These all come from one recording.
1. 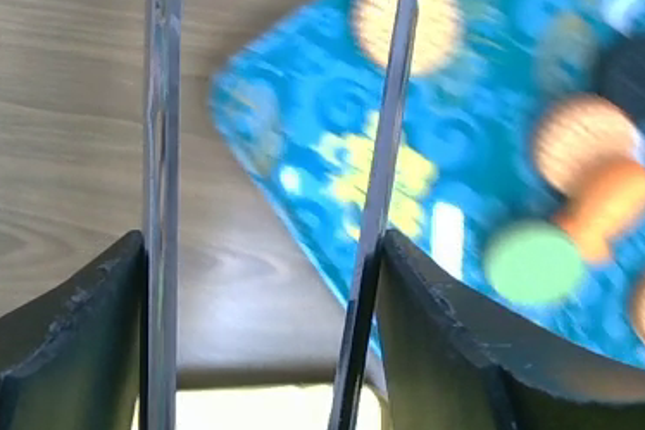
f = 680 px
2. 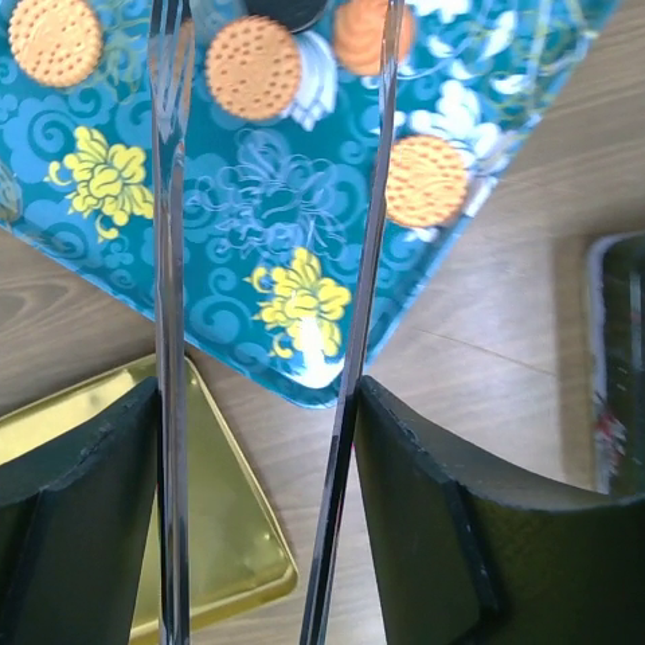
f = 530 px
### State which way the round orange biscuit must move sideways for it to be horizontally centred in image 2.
left

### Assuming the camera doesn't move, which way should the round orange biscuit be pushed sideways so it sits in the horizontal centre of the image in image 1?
left

